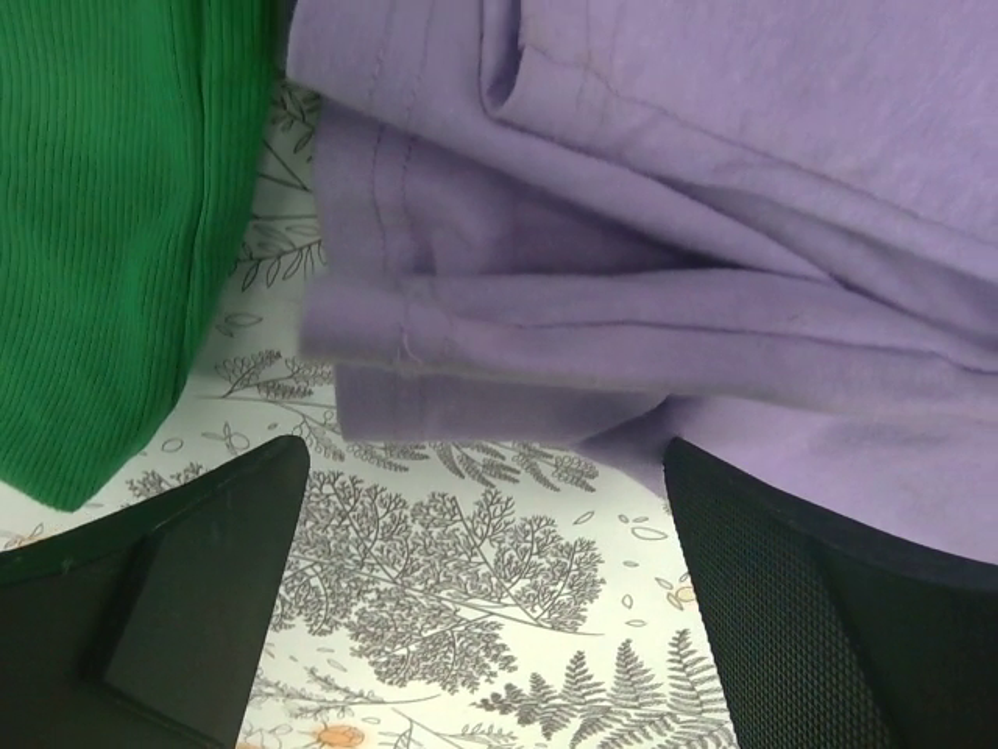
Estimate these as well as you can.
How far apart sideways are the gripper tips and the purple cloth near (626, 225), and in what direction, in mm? 28 mm right
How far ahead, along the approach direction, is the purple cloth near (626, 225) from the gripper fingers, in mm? 17 mm
